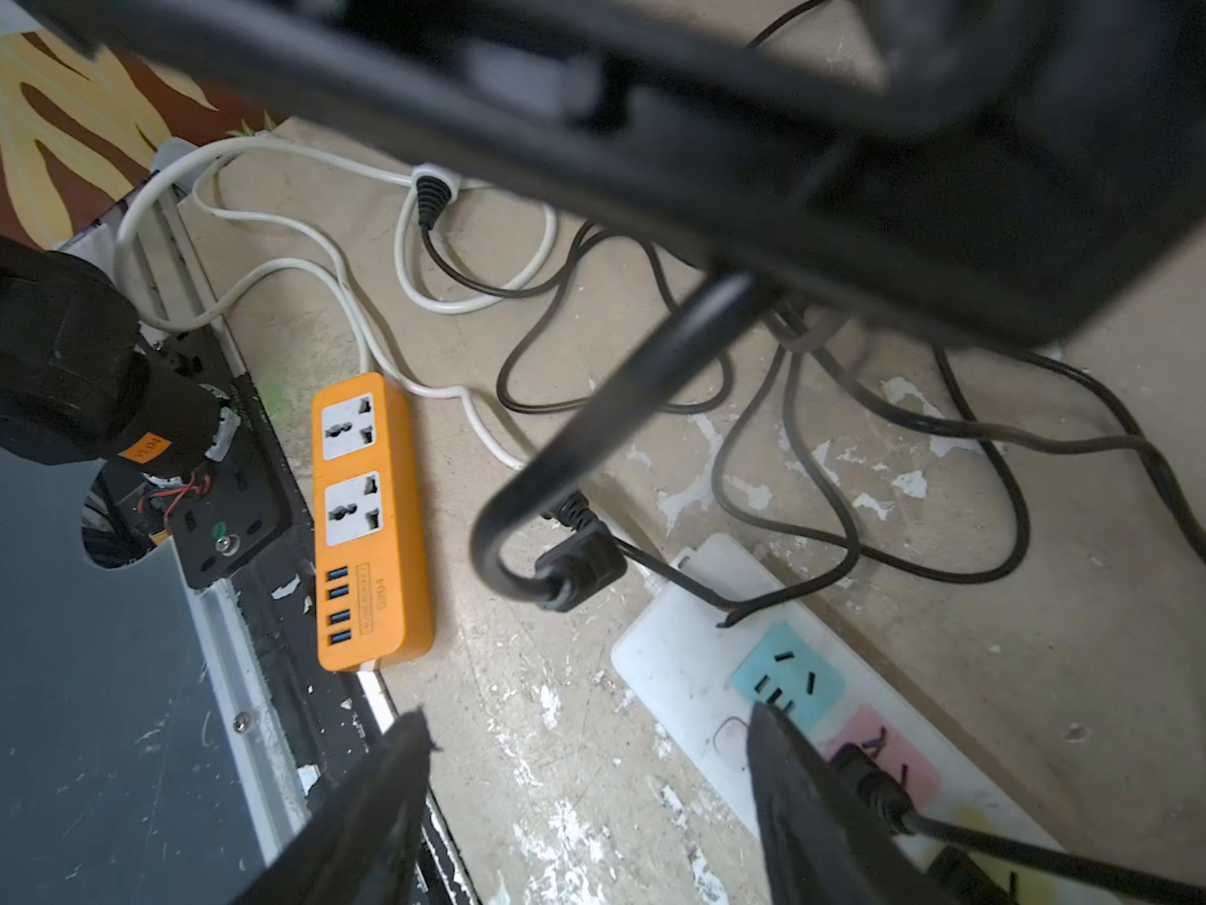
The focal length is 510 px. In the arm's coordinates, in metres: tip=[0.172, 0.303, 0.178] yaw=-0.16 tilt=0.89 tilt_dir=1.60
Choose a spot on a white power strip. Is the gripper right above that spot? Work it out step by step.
White power strip: pixel (687, 658)
Where the gripper would land: (654, 710)
Gap right in the image ≈ 0.014 m
Gap up in the image ≈ 0.019 m
Image right, in the arm's axes = (cos(yaw), sin(yaw)) = (cos(-0.16), sin(-0.16)) = (0.987, -0.159)
Image up, in the arm's axes = (-sin(yaw), cos(yaw)) = (0.159, 0.987)
Move = gap right · image right + gap up · image up = 0.014 · (0.987, -0.159) + 0.019 · (0.159, 0.987) = (0.017, 0.017) m
Target = tip + move = (0.172, 0.303) + (0.017, 0.017) = (0.189, 0.320) m
Distance to move = √(0.017² + 0.017²) = 0.024 m
Lined up (within 0.02 m)? 0.024 ≥ 0.02, so no
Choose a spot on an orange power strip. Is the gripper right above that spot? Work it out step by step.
Orange power strip: pixel (366, 525)
Where the gripper would land: (654, 710)
Gap right in the image ≈ -0.155 m
Gap up in the image ≈ 0.082 m
Image right, in the arm's axes = (cos(yaw), sin(yaw)) = (cos(-0.16), sin(-0.16)) = (0.987, -0.159)
Image up, in the arm's axes = (-sin(yaw), cos(yaw)) = (0.159, 0.987)
Move = gap right · image right + gap up · image up = -0.155 · (0.987, -0.159) + 0.082 · (0.159, 0.987) = (-0.140, 0.106) m
Target = tip + move = (0.172, 0.303) + (-0.140, 0.106) = (0.032, 0.409) m
Distance to move = √((-0.140)² + 0.106²) = 0.176 m
Lined up (within 0.02 m)? 0.176 ≥ 0.02, so no
